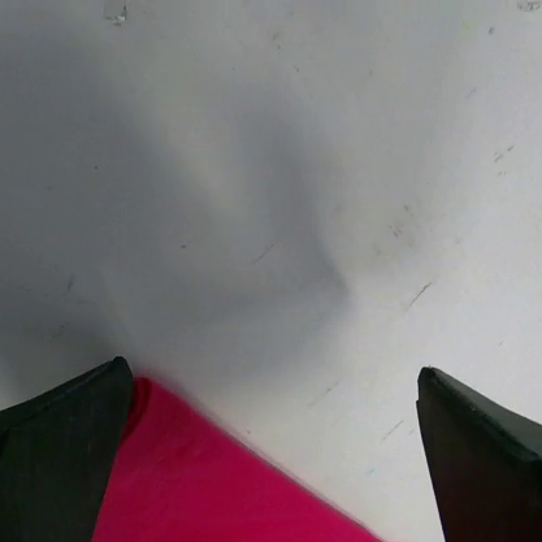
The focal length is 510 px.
Distance from the fingertips to the red cloth at pixel x=208, y=538: 5 in.
